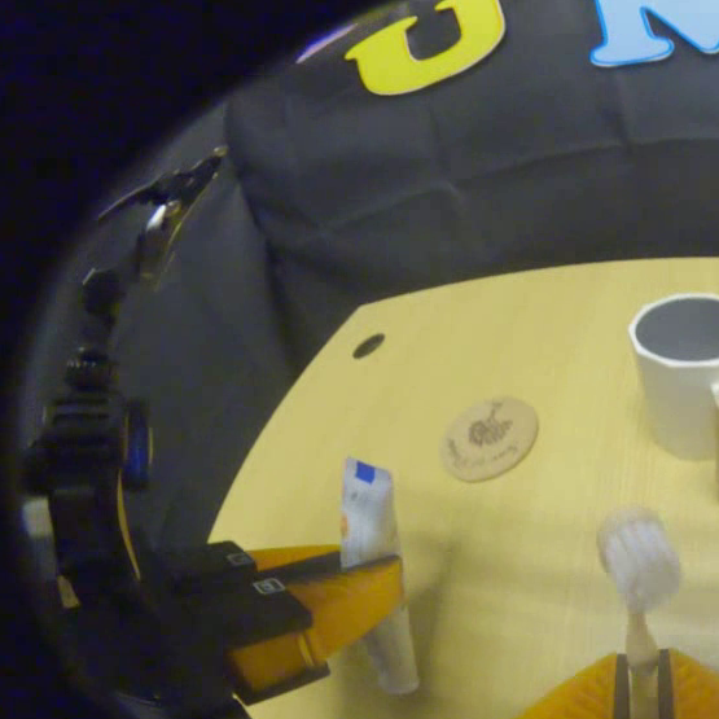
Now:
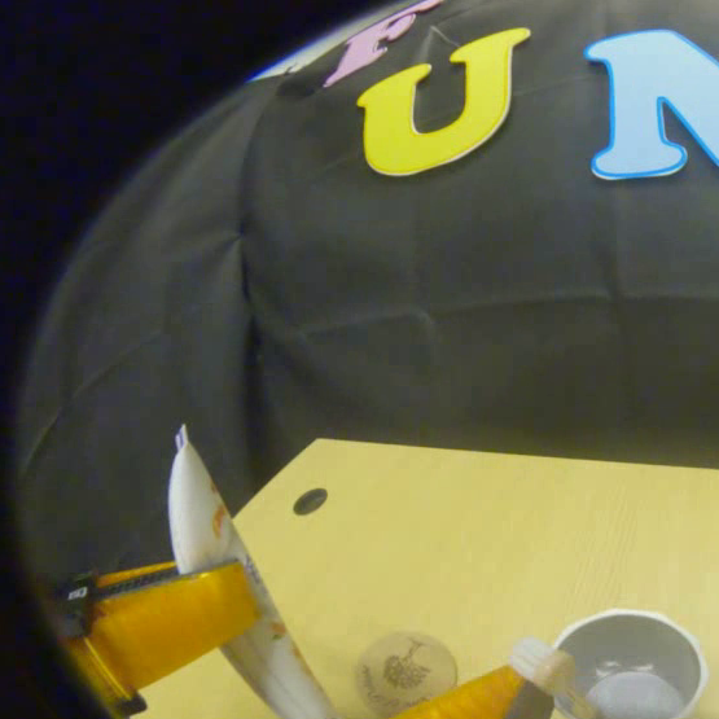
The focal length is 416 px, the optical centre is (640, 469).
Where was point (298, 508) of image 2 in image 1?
[357, 353]
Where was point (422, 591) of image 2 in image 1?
[495, 373]
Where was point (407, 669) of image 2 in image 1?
[491, 427]
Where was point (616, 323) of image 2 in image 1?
[630, 165]
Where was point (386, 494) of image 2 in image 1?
[443, 321]
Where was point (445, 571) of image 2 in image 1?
[513, 356]
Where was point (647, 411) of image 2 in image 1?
[666, 235]
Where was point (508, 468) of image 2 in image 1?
[553, 282]
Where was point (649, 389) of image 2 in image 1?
[666, 215]
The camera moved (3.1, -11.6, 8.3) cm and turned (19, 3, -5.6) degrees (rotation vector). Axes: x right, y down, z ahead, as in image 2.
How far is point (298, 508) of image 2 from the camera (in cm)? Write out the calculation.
In image 1: (357, 353)
Lens distortion: too large to triangulate
Estimated depth: about 39.5 cm
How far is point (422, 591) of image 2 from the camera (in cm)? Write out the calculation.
In image 1: (495, 373)
Lens distortion: too large to triangulate
Estimated depth: about 32.1 cm
